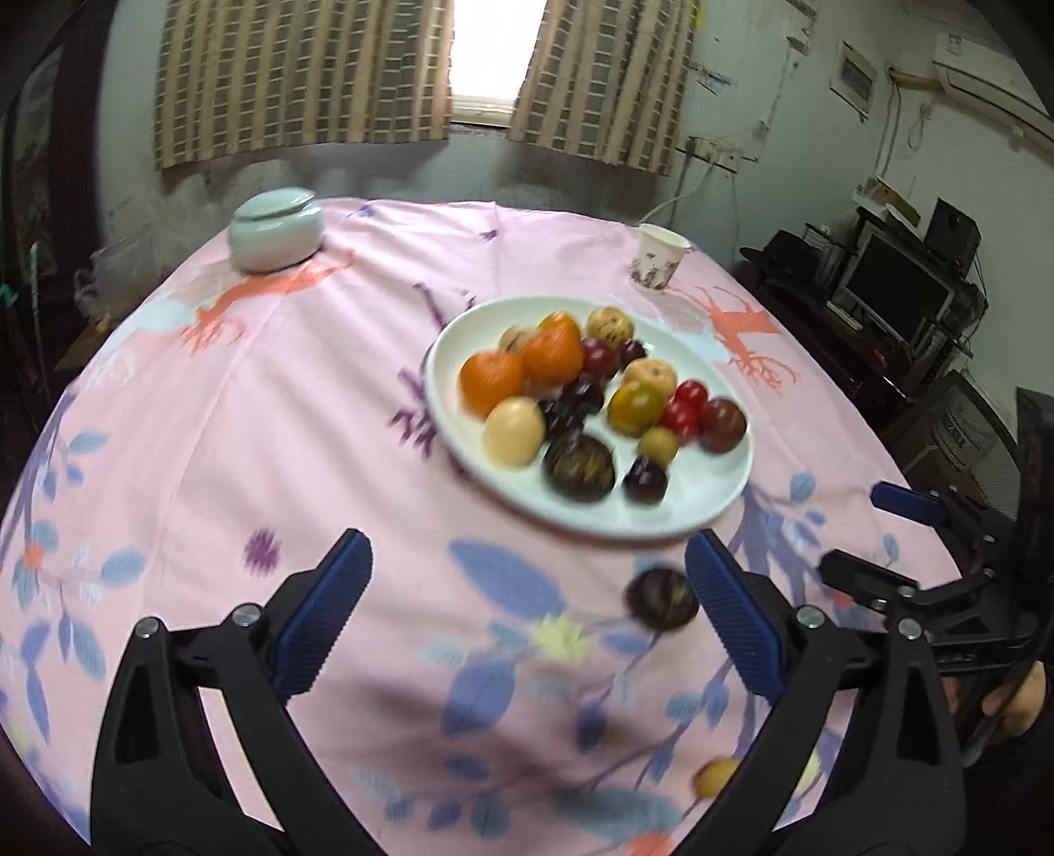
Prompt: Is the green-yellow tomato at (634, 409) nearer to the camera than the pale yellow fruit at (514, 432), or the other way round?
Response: the pale yellow fruit

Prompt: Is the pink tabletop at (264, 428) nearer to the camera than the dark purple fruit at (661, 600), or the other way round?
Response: the dark purple fruit

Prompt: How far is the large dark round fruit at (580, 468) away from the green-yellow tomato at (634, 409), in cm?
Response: around 7.5 cm

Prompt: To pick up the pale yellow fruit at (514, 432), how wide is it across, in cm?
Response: around 3.7 cm

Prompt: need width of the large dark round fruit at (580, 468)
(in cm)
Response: around 4.6 cm

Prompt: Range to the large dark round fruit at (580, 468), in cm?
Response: around 23.5 cm

